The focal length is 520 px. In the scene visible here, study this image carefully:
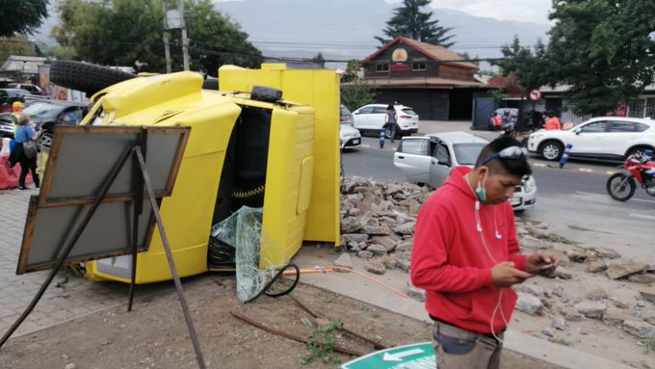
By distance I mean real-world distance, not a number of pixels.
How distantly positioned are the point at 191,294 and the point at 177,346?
3.54 ft

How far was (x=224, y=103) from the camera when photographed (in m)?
5.39

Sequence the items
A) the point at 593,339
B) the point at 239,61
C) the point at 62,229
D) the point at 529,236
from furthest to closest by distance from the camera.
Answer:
1. the point at 239,61
2. the point at 529,236
3. the point at 593,339
4. the point at 62,229

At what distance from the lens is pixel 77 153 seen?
11.3 ft

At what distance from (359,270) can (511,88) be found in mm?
33351

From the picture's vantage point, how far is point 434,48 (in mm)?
44469

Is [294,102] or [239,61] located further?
[239,61]

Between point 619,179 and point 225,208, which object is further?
point 619,179

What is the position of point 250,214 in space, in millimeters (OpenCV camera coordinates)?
(-824, 321, 5586)

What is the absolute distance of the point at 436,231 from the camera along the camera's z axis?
2242 millimetres

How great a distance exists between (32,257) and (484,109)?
3357 cm

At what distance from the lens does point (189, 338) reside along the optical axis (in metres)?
4.27

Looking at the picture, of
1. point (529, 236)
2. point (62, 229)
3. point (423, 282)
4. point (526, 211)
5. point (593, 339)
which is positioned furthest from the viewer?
point (526, 211)

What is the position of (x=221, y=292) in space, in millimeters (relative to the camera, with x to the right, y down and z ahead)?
(-1070, 1085, 5219)

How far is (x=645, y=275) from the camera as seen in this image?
684cm

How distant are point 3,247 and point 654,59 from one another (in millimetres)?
24214

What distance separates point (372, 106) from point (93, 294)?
2246cm

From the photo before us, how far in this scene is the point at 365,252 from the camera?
7.05 m

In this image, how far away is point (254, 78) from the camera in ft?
22.6

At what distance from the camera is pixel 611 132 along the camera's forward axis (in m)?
17.3

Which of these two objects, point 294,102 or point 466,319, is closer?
point 466,319

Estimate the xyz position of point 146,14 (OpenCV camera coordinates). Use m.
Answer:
(-13.14, -12.33, 37.75)

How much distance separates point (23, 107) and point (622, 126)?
21.0 metres
